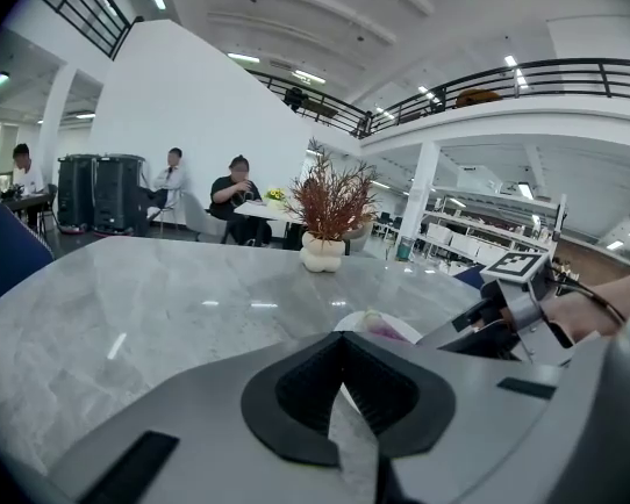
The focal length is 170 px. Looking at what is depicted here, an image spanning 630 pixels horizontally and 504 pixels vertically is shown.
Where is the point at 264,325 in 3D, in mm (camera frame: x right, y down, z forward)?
(-70, 100, 229)

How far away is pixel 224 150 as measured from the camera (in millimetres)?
2403

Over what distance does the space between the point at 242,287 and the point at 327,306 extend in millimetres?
154

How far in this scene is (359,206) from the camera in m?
0.36

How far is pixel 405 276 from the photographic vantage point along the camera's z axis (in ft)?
1.73

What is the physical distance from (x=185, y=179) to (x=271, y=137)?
151.1 centimetres

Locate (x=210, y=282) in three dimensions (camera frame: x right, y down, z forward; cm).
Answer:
(-18.6, 5.5, 29.5)

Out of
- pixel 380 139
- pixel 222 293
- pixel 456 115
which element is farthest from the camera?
pixel 380 139

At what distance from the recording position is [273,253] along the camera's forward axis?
1.621ft

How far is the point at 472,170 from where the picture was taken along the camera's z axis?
1.71 m

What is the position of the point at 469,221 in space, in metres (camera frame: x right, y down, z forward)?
(2.021, -0.408, 1.786)

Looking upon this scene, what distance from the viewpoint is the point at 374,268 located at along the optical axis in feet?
1.78

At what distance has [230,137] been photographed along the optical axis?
2.37 m

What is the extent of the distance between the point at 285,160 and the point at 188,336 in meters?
3.16

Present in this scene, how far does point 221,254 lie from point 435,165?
3.48 meters

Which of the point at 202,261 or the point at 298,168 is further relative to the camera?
the point at 298,168

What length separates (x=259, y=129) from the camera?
2499 millimetres

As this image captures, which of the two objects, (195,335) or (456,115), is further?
(456,115)

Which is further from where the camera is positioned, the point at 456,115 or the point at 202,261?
the point at 456,115

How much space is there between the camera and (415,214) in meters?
2.72

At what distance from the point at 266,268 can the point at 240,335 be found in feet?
0.66

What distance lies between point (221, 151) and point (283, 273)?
2.92 metres

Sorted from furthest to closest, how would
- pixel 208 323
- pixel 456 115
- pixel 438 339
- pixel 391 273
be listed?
1. pixel 456 115
2. pixel 391 273
3. pixel 208 323
4. pixel 438 339
